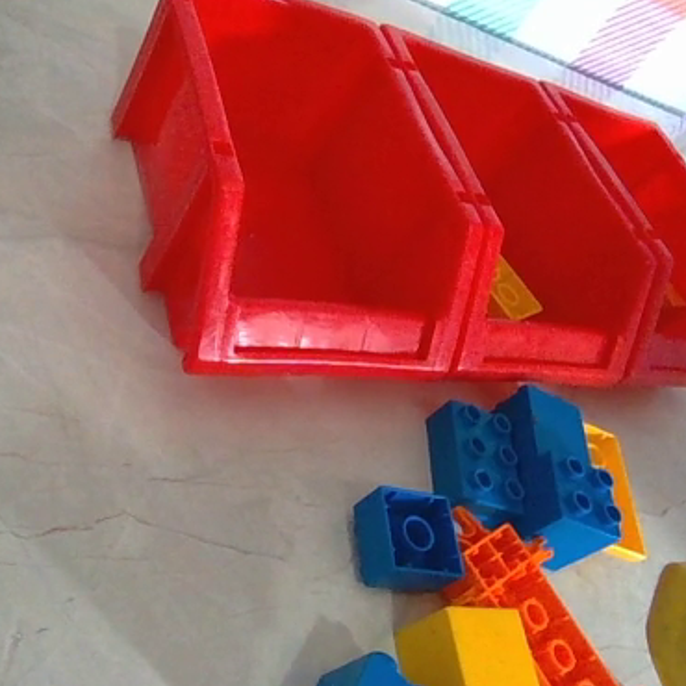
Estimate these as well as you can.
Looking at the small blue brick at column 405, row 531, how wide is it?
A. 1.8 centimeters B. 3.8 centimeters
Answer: B
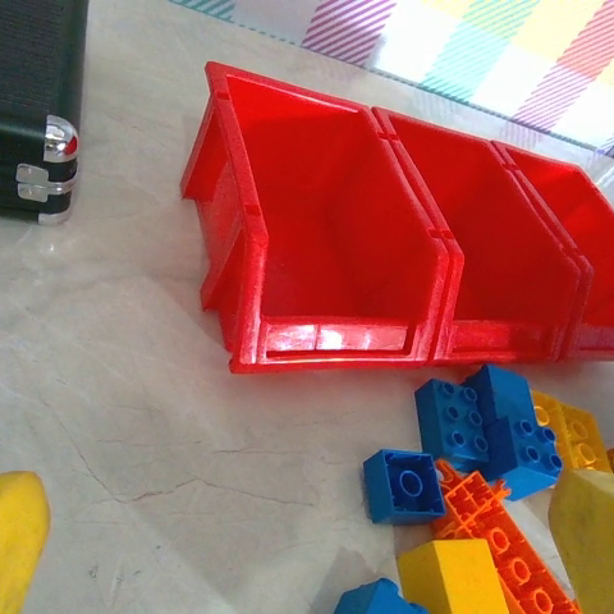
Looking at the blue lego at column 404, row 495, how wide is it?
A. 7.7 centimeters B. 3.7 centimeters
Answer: B
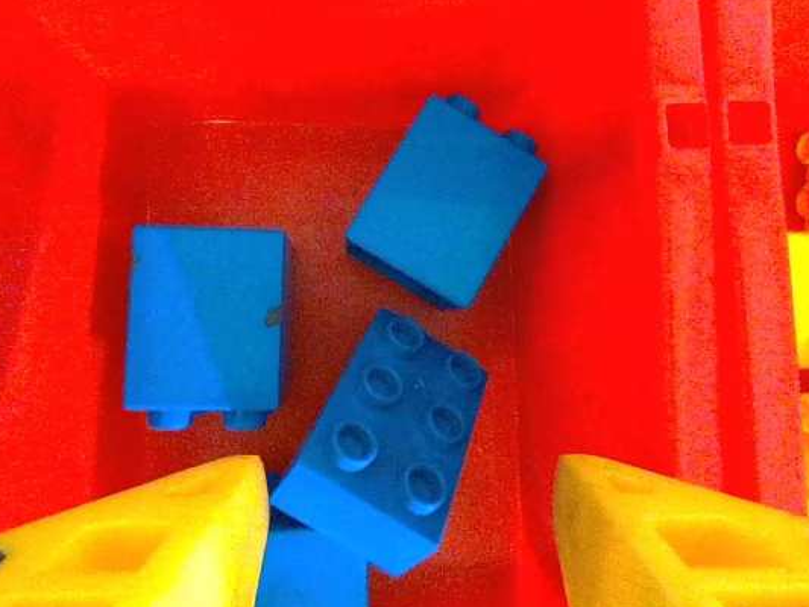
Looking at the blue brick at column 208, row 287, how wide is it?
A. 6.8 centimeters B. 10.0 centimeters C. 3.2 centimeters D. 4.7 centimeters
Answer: C
